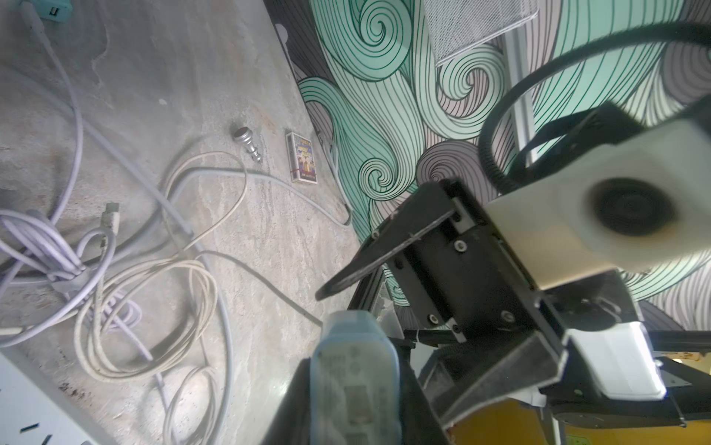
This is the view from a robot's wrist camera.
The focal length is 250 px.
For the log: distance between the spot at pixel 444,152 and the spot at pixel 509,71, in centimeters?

approximately 18.2 cm

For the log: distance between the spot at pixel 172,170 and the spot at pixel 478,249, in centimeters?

approximately 33.1 cm

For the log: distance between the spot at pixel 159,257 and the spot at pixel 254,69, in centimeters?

approximately 34.1 cm

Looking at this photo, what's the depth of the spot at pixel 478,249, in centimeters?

approximately 13.6 cm

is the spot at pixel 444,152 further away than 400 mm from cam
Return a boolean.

true

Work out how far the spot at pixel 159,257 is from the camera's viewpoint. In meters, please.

approximately 0.269 m

